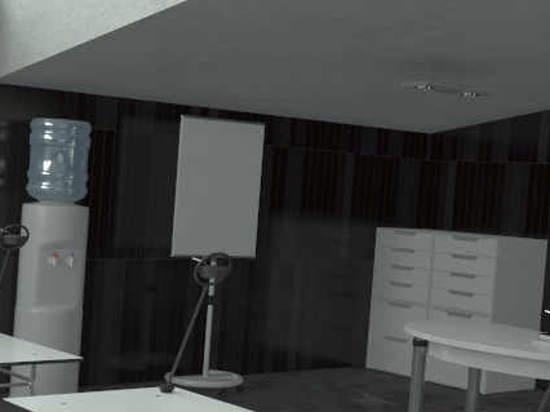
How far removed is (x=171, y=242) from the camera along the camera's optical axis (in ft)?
26.8

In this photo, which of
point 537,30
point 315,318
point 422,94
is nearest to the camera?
point 537,30

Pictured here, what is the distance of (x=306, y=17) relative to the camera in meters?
5.98

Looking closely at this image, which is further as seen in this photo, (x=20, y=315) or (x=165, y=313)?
(x=165, y=313)

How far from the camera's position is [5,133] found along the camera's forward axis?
733 cm

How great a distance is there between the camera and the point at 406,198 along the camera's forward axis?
9.64 m

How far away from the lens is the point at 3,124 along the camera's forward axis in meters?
7.32

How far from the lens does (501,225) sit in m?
9.13

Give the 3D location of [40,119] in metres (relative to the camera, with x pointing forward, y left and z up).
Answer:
(7.13, 1.44, 0.53)

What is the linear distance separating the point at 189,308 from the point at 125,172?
1125 millimetres

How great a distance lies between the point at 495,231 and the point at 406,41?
119 inches

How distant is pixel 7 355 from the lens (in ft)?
16.0

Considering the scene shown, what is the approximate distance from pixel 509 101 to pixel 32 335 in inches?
151

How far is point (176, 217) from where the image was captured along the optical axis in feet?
25.4

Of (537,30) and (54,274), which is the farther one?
(54,274)

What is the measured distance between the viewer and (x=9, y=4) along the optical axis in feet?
23.2

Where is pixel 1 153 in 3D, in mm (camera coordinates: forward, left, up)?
(7323, 1727, 333)

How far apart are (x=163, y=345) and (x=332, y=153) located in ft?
6.86

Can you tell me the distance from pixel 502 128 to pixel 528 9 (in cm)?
328

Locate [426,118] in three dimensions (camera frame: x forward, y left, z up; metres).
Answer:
(9.04, -1.20, 0.69)

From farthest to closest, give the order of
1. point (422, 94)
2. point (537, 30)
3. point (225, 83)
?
point (422, 94) > point (225, 83) > point (537, 30)

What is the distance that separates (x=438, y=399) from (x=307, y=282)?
1.50 meters
